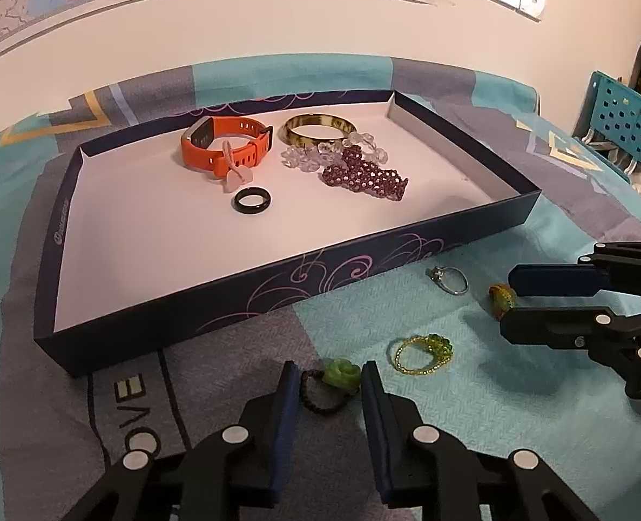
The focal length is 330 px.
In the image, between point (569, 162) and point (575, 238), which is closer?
point (575, 238)

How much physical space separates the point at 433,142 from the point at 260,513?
0.298 meters

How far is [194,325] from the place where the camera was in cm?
12.7

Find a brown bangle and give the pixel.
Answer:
(319, 126)

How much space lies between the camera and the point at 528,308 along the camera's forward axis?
0.412 ft

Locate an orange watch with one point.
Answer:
[228,142]

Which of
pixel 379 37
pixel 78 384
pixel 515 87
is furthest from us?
pixel 515 87

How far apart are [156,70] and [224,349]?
0.328 metres

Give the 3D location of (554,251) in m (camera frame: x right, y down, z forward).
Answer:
(0.168, -0.010, 0.197)

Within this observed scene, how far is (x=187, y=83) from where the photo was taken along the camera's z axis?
0.986 ft

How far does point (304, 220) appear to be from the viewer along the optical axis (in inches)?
7.48

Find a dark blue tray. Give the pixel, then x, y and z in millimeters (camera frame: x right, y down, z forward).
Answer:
[238, 296], at (-32, 14, 128)

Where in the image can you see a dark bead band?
(338, 380)

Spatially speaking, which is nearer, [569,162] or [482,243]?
[482,243]

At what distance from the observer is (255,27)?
1.001 ft

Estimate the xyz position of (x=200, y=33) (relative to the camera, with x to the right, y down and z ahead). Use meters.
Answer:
(-0.131, -0.252, 0.284)

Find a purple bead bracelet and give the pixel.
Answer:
[369,174]

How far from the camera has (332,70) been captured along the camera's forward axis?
360 mm

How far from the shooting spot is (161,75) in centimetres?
28.8

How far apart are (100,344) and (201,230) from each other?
0.291ft

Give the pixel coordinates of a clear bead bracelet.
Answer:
(325,154)

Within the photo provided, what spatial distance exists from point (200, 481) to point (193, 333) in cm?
8.0

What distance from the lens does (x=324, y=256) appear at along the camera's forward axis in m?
0.134
